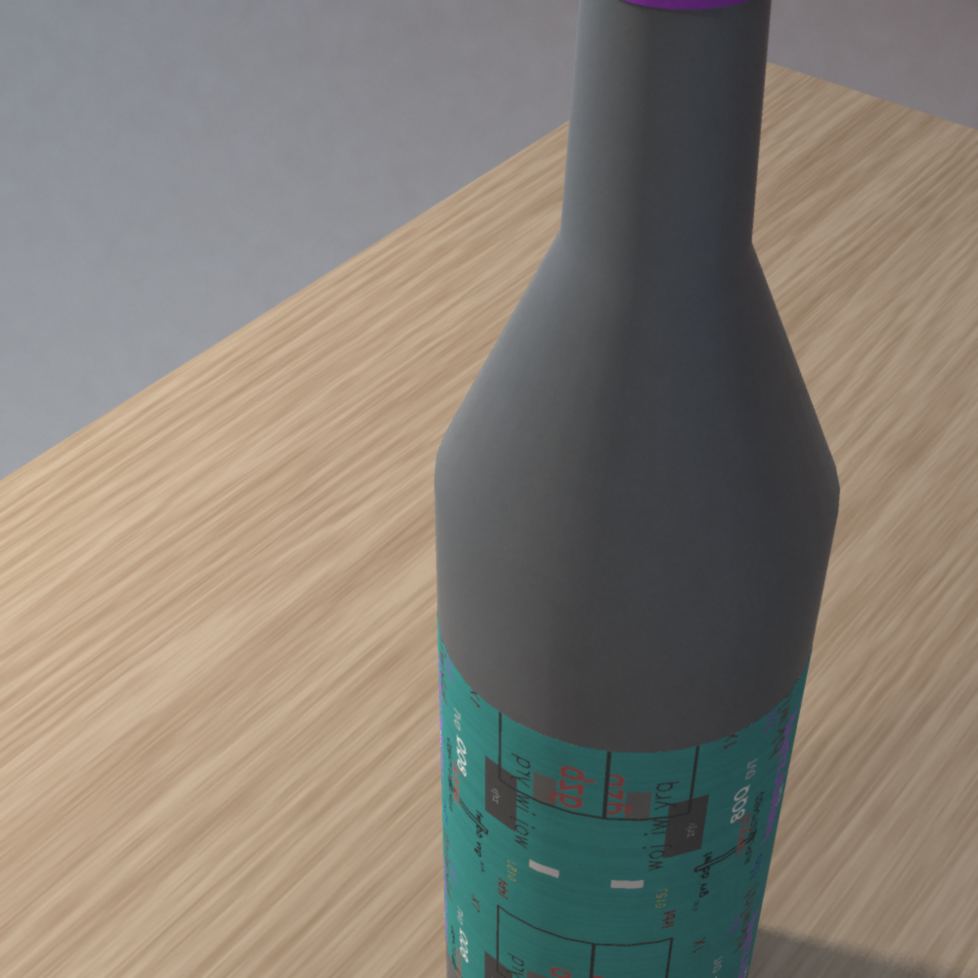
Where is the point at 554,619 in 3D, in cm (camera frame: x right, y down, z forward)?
(1.1, 2.3, 27.8)

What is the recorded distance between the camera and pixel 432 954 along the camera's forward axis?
435mm

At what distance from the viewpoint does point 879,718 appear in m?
0.499

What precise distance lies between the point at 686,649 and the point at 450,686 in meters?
0.059

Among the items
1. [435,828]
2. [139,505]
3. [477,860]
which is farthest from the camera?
[139,505]

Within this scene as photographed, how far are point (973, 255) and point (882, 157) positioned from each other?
0.090 meters

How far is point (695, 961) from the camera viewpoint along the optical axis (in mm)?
348

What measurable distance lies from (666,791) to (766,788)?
2.9 centimetres

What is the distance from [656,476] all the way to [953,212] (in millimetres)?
515

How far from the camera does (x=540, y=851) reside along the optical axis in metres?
0.322

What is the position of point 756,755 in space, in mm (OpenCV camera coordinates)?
(52, 52, 310)

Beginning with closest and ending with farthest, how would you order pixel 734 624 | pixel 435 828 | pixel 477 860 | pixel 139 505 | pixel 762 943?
pixel 734 624, pixel 477 860, pixel 762 943, pixel 435 828, pixel 139 505

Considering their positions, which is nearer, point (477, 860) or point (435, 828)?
point (477, 860)

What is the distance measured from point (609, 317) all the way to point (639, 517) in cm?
3.4

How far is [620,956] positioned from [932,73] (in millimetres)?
2803

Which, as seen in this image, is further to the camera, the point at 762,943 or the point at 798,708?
the point at 762,943

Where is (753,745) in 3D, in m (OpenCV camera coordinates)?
(0.051, 0.049, 0.306)

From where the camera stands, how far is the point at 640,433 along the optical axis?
263 mm

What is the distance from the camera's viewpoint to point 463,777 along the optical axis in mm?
330

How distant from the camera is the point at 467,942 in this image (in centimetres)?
36.6

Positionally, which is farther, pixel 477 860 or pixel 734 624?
pixel 477 860

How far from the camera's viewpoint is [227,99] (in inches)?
110.67

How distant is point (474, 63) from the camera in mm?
2921
